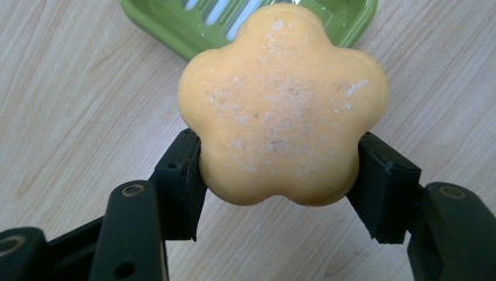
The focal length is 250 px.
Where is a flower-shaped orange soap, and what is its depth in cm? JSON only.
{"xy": [283, 97], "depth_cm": 6.0}
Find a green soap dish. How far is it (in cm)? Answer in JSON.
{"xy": [193, 26], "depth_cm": 16.0}
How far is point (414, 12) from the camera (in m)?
0.156
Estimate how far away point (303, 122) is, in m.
0.061
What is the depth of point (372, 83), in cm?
6.0
